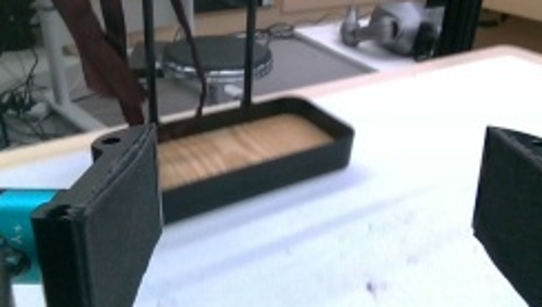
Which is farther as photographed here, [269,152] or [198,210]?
[269,152]

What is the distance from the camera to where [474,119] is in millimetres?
507

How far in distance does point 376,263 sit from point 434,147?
0.177m

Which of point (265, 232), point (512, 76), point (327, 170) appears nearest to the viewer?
point (265, 232)

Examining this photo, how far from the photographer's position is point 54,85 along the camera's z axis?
5.972 ft

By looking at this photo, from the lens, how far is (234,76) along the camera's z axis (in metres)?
1.248

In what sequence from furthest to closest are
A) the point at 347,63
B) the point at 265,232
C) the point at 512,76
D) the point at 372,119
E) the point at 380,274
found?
1. the point at 347,63
2. the point at 512,76
3. the point at 372,119
4. the point at 265,232
5. the point at 380,274

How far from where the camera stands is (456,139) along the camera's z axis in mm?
465

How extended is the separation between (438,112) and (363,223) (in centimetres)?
22.6

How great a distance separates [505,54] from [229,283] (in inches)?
26.09

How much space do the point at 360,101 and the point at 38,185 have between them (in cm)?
33.5

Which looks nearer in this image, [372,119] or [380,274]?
[380,274]

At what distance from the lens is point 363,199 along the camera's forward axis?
37.5 centimetres

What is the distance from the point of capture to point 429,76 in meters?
0.609

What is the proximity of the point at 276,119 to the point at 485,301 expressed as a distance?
0.244 metres

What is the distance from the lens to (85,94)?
6.936 feet

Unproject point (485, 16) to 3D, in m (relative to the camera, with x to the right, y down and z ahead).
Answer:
(0.959, -0.612, 2.124)

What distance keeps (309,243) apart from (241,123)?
0.160 meters

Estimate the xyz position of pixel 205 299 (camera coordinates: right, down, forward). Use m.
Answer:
(-0.038, 0.084, 0.284)

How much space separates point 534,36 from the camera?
6.451 feet

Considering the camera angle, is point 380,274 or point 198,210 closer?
point 380,274

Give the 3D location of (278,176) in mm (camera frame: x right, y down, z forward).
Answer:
(6, 18, 375)

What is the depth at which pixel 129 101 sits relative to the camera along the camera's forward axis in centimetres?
33.9
